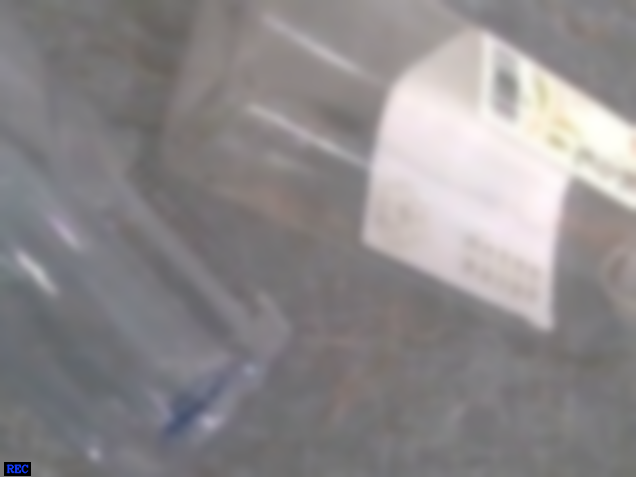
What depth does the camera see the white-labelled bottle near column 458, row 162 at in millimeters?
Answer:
266 millimetres.
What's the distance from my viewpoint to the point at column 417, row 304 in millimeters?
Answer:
301 millimetres.
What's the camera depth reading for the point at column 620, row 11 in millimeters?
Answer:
405 millimetres.
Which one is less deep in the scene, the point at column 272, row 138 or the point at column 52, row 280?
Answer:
The point at column 52, row 280.
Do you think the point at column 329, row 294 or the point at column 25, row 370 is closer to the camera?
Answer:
The point at column 25, row 370.
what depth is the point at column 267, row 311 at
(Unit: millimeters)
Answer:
211 millimetres.
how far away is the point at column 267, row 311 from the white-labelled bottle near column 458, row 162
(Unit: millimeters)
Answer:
83 millimetres.
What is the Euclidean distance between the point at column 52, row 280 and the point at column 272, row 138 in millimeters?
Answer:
71 millimetres.
